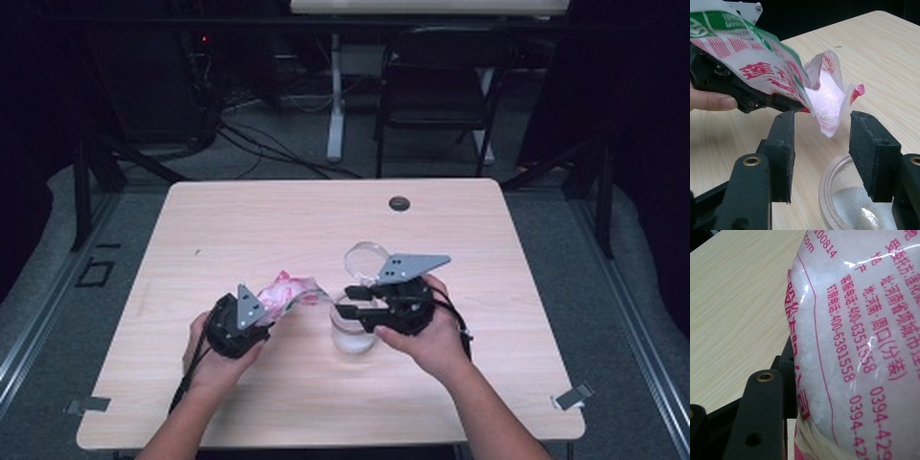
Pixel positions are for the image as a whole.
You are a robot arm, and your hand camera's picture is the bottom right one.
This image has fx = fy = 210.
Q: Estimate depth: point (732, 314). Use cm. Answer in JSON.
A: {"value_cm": 26.2}
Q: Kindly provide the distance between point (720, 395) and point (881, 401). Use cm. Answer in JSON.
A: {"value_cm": 18.3}
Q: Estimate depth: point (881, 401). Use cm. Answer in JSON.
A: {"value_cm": 5.9}
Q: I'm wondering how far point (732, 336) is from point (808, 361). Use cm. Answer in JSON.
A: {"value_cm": 18.2}
